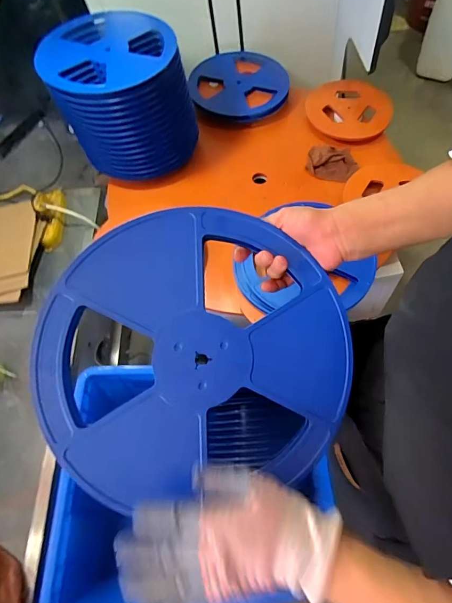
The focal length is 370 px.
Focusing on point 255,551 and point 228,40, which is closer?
point 255,551

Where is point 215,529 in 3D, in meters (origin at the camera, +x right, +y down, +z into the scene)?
(-0.004, 0.186, 0.307)

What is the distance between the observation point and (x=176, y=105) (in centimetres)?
98.8

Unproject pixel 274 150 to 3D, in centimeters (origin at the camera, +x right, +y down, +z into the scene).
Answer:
(16.3, -45.8, 111.4)

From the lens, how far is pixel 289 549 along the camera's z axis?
0.291 m

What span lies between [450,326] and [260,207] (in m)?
0.907

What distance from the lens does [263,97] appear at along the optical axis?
1194 millimetres

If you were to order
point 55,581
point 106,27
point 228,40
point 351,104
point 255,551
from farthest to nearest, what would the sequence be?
point 228,40 > point 351,104 > point 106,27 > point 55,581 > point 255,551

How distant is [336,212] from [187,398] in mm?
248

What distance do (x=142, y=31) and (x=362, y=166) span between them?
673 mm

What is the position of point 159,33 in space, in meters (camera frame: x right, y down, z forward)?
(-0.150, -0.683, 0.992)

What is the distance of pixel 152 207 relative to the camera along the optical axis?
111.8 centimetres

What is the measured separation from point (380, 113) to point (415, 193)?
0.900m

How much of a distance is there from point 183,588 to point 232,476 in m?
0.092

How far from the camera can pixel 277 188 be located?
1.089 m

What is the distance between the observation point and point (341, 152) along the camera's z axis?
3.533ft

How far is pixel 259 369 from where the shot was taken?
15.73 inches

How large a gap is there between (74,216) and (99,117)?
11.75 inches

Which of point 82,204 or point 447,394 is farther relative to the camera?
point 82,204

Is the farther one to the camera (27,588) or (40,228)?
(40,228)

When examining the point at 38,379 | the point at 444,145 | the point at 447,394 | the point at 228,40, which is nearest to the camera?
the point at 447,394

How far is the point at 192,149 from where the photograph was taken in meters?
1.109

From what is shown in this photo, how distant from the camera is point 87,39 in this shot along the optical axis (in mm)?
990
